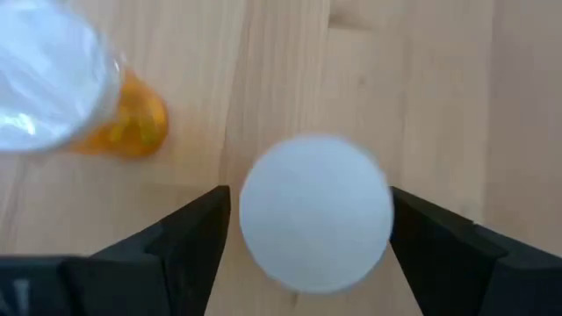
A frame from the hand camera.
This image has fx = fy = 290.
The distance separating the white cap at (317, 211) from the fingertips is 33 mm.
